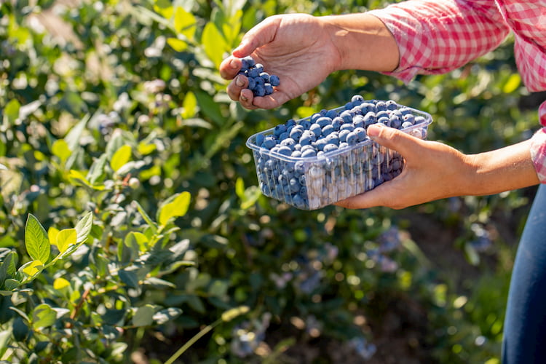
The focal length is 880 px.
So how far is the spot at pixel (111, 231) from the green leaf @ (36, 239)? Reply in plain English. Answer: About 5.4 inches, straight-line.
Which is closer to the camera if you compare the green leaf @ (36, 239) and the spot at pixel (2, 54)? Reply in plain English. Answer: The green leaf @ (36, 239), it seems.
Depth difference? the spot at pixel (233, 16) vs. the spot at pixel (111, 231). Reply in plain English. Answer: The spot at pixel (233, 16) is farther by 5.7 inches.
What is the depth value of the spot at pixel (362, 23)? Reply in plain English. Answer: The camera is 38.5 inches from the spot at pixel (362, 23).
Can you measure the spot at pixel (233, 16) to the spot at pixel (362, 23)? Reply in plain English. Answer: It comes to 6.7 inches.
